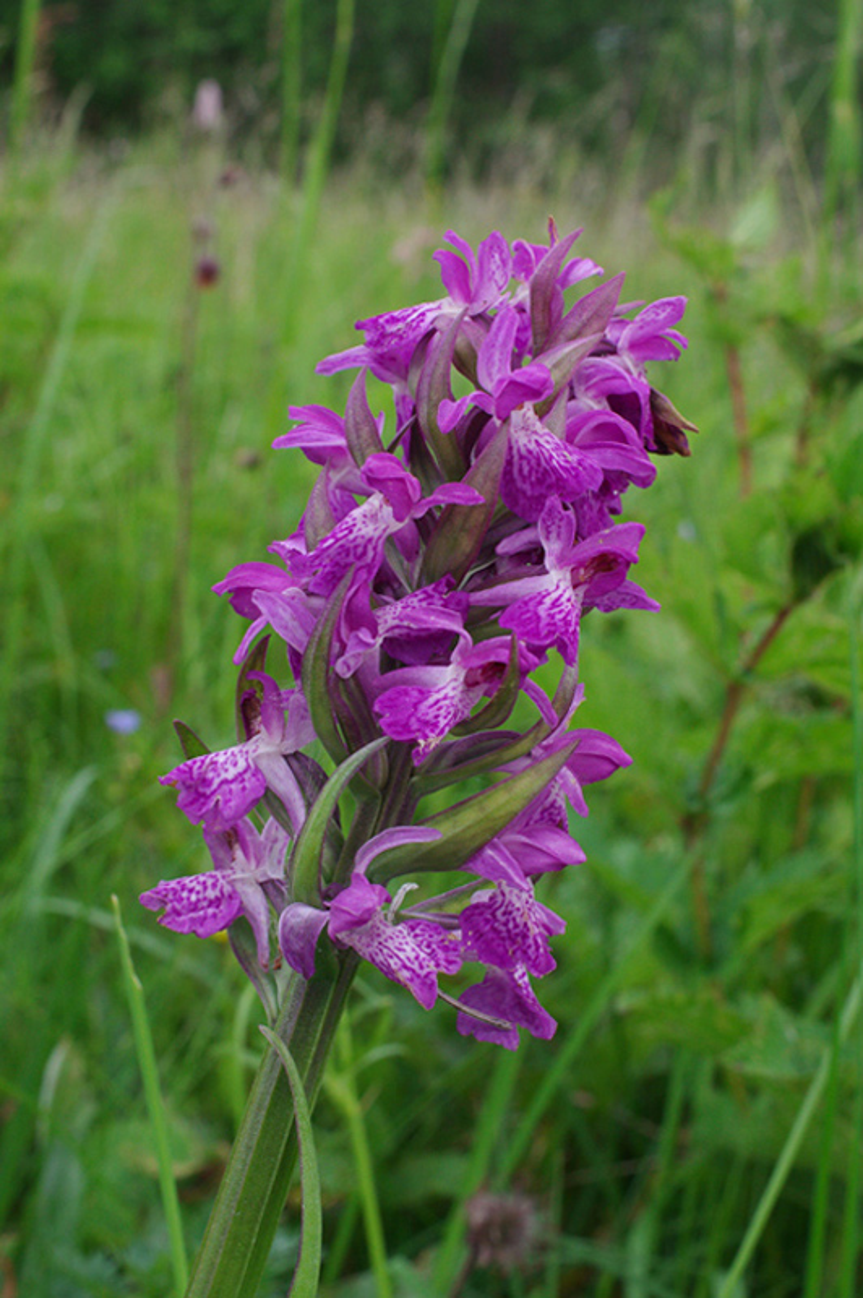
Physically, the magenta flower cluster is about three inches in length.
